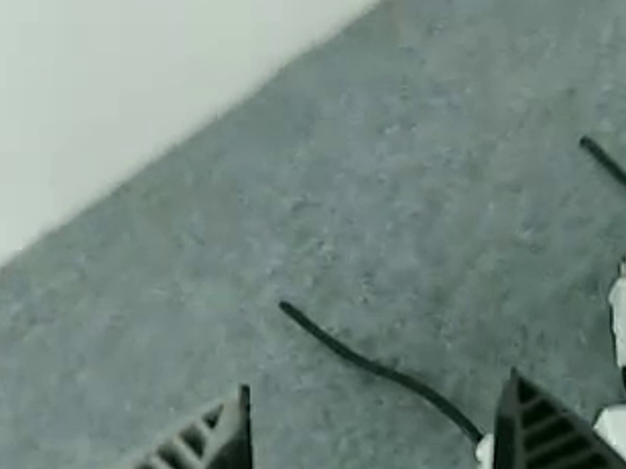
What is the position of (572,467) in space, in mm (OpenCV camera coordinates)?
(29, 26, 102)

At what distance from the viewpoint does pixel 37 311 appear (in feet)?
1.651

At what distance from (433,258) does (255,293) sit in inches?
3.77

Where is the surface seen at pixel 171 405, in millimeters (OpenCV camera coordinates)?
(-69, 84, 451)

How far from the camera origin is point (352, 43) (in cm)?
59.1

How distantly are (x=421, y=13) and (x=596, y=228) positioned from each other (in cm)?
20.7

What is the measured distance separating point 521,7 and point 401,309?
237 millimetres

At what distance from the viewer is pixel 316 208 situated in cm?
51.2

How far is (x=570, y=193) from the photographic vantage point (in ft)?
1.585

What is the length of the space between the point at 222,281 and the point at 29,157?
12.6 centimetres

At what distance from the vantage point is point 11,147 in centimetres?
49.5

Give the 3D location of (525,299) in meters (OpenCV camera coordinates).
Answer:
(0.105, 0.032, 0.449)

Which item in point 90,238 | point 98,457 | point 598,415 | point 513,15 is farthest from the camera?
point 513,15

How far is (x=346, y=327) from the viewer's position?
0.459m

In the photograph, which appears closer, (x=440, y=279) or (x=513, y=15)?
(x=440, y=279)

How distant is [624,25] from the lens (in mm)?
553

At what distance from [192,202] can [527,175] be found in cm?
19.1

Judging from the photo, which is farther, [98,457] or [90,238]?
[90,238]

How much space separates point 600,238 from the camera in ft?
1.516

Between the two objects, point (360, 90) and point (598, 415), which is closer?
point (598, 415)

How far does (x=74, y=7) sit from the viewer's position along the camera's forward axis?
0.474 meters

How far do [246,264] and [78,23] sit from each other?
0.153m

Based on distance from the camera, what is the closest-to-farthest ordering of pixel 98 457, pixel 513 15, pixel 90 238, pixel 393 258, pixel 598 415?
pixel 598 415 < pixel 98 457 < pixel 393 258 < pixel 90 238 < pixel 513 15
